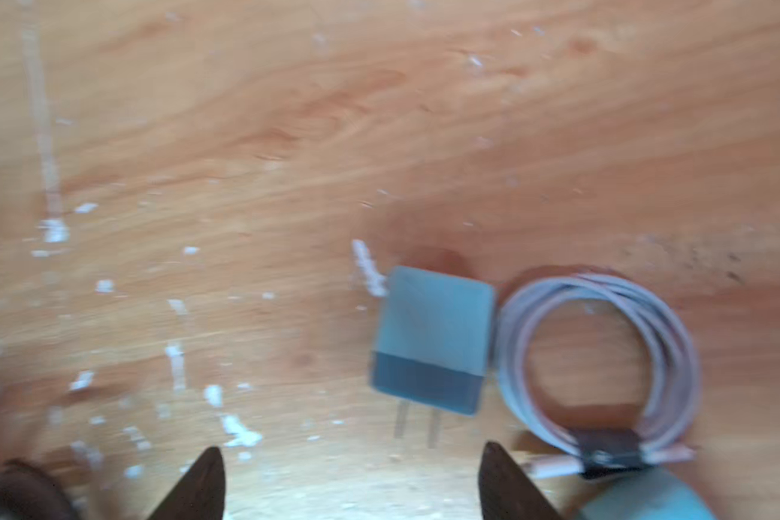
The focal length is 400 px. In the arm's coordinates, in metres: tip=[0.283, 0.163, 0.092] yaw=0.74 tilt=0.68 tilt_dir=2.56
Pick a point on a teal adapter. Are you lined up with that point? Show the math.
Teal adapter: at (432, 348)
Going straight down, the gripper lands at: (394, 402)
Gap right in the picture ≈ 0.017 m
Gap up in the picture ≈ 0.023 m
Picture right, in the arm's axes = (cos(yaw), sin(yaw)) = (cos(0.74), sin(0.74)) = (0.738, 0.674)
Picture up, in the arm's axes = (-sin(yaw), cos(yaw)) = (-0.674, 0.738)
Move = gap right × picture right + gap up × picture up = 0.017 × (0.738, 0.674) + 0.023 × (-0.674, 0.738) = (-0.003, 0.028) m
Goal = tip + move = (0.283, 0.163) + (-0.003, 0.028) = (0.280, 0.191) m
Distance to move = √((-0.003)² + 0.028²) = 0.028 m
Lined up (within 0.02 m)? 0.028 ≥ 0.02, so no
